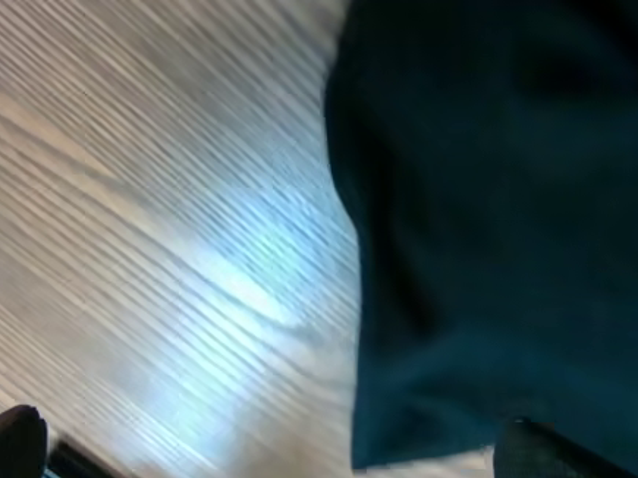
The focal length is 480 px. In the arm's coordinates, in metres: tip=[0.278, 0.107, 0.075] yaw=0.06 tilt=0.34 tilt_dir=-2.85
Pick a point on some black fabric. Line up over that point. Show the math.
Black fabric: pixel (531, 118)
Going straight down, the gripper lands at: (353, 245)
Error right in the picture ≈ 0.044 m
Error up in the picture ≈ 0.047 m
Picture right, in the arm's axes = (cos(yaw), sin(yaw)) = (cos(0.06), sin(0.06)) = (0.998, 0.060)
Picture up, in the arm's axes = (-sin(yaw), cos(yaw)) = (-0.060, 0.998)
Move = error right · picture right + error up · picture up = 0.044 · (0.998, 0.060) + 0.047 · (-0.060, 0.998) = (0.041, 0.050) m
Target = tip + move = (0.278, 0.107) + (0.041, 0.050) = (0.319, 0.157) m
Length of the move = √(0.041² + 0.050²) = 0.065 m
Lined up before the move (within 0.02 m)? 0.065 ≥ 0.02, so no
